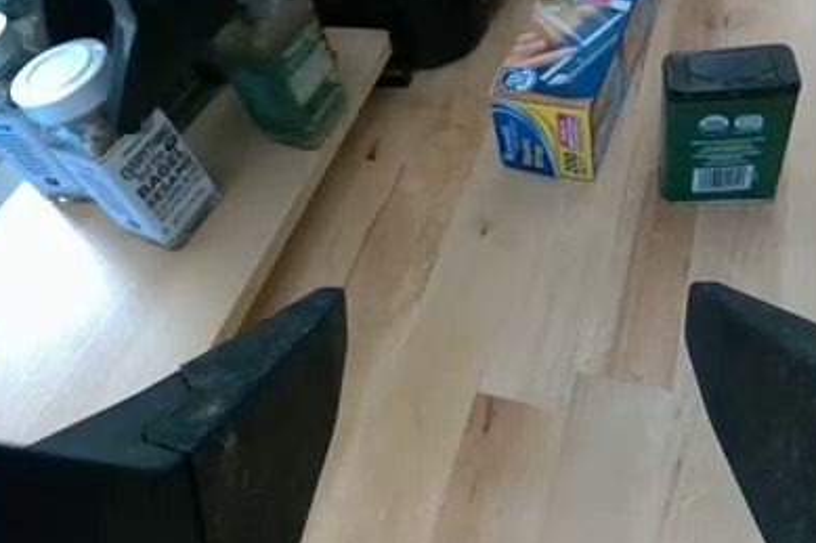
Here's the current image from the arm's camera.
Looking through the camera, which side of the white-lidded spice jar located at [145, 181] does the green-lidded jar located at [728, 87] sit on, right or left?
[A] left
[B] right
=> [B] right
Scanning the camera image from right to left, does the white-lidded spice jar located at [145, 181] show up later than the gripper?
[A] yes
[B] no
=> [A] yes
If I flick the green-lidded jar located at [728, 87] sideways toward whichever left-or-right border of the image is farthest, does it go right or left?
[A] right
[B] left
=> [B] left
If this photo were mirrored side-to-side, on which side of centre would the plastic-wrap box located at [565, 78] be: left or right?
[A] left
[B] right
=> [A] left
